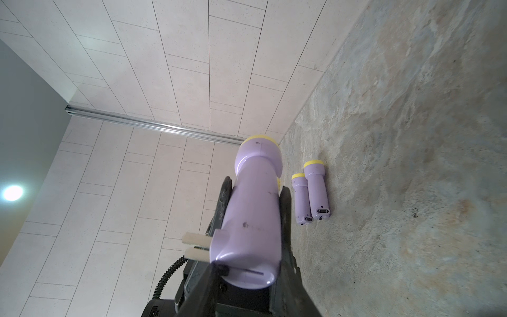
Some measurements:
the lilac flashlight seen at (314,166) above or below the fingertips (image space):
above
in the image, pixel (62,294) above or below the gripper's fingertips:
below
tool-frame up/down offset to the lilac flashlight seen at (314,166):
9 centimeters down
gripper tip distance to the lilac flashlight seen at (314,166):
36 centimeters
